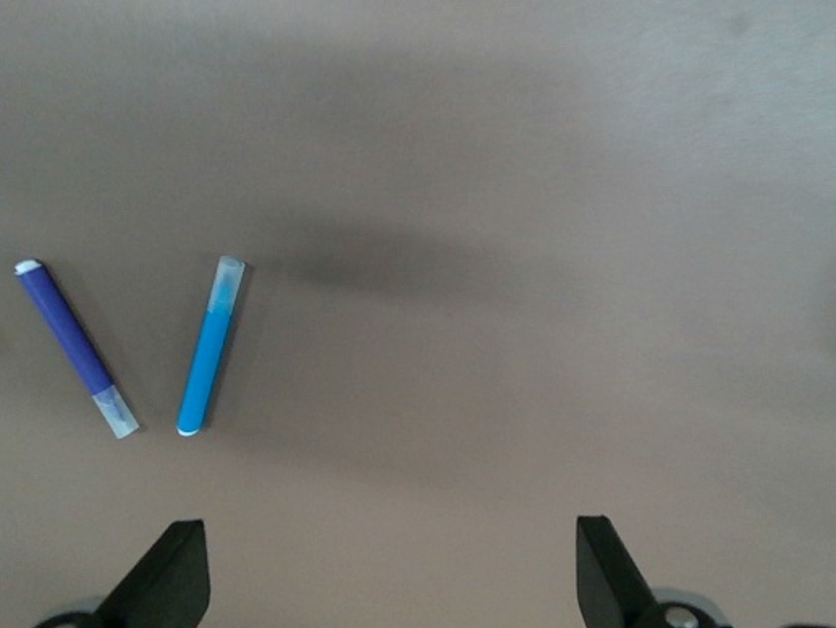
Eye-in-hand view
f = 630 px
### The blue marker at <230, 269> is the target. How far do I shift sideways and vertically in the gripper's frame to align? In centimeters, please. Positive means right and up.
(-11.0, 5.3)

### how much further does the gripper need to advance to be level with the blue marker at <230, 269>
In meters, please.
0.223

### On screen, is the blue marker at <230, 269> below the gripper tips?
no

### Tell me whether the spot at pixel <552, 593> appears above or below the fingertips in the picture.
below

